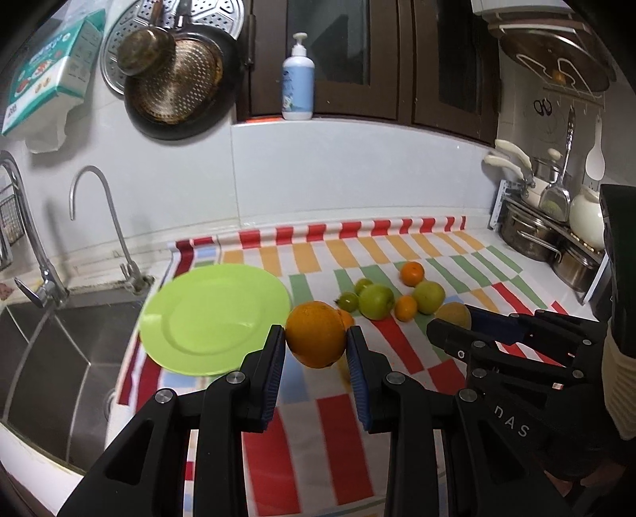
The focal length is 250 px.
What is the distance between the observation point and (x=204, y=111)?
31.0cm

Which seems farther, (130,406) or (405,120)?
(405,120)

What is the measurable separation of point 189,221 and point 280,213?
0.192 m

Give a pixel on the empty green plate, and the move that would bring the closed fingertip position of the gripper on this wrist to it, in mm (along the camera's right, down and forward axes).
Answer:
[215, 318], offset (-139, 33, 187)

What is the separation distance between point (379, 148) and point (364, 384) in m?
0.493

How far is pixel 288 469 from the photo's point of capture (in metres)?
0.165

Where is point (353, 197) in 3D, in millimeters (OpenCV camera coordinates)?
(82, -156, 505)

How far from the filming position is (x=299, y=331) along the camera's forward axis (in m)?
0.108

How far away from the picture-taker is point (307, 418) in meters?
0.211

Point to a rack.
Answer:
(562, 229)

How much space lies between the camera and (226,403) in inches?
2.38

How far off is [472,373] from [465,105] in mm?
733

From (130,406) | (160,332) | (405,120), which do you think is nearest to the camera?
(130,406)

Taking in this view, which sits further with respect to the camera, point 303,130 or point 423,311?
point 303,130

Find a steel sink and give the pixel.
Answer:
(52, 346)

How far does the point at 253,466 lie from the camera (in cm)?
16.5

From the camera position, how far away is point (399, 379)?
0.234ft

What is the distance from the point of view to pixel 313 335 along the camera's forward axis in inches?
4.17

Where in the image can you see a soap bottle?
(297, 80)

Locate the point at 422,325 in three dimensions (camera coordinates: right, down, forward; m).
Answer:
(0.152, 0.078, 0.315)
